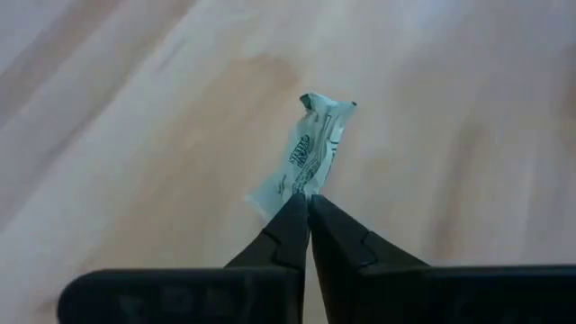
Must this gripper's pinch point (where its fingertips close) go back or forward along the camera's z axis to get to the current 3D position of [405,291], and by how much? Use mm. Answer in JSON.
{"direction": "back", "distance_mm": 72}

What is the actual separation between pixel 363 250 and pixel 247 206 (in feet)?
0.253

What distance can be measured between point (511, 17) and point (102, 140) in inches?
9.42

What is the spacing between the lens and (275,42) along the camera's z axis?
0.170m

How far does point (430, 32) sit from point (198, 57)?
13.5cm

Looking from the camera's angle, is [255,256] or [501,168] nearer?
[255,256]

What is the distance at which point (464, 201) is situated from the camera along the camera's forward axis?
0.429 ft

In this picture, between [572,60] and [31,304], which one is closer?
[31,304]

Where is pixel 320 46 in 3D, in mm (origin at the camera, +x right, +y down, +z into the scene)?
(20, -65, 167)

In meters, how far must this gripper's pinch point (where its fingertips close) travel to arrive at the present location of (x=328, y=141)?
0.026

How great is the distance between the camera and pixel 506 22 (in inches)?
6.63

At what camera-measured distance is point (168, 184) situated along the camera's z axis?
5.47 inches

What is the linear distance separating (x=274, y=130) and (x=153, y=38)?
0.321 ft

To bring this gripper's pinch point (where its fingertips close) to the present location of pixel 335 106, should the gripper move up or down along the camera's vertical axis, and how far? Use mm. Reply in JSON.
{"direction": "up", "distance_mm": 39}

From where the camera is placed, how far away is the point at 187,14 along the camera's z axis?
0.181 metres

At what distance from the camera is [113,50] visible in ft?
0.566

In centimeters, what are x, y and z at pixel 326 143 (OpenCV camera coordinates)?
(1.5, -0.7, 11.0)

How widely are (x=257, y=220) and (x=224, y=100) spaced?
6.7 centimetres

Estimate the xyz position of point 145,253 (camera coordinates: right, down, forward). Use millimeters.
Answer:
(-61, 40, 127)

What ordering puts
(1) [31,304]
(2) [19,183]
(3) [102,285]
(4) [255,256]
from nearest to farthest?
(3) [102,285]
(4) [255,256]
(1) [31,304]
(2) [19,183]

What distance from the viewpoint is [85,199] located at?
0.453ft

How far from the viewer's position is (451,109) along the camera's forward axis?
0.148 meters

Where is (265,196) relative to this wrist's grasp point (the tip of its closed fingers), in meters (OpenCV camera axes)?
(-0.019, -0.004, 0.014)

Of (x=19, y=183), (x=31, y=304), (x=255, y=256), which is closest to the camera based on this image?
(x=255, y=256)

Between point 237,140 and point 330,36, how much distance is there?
83mm

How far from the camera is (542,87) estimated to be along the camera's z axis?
0.151 meters

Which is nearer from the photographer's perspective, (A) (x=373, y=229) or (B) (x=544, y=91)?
(A) (x=373, y=229)
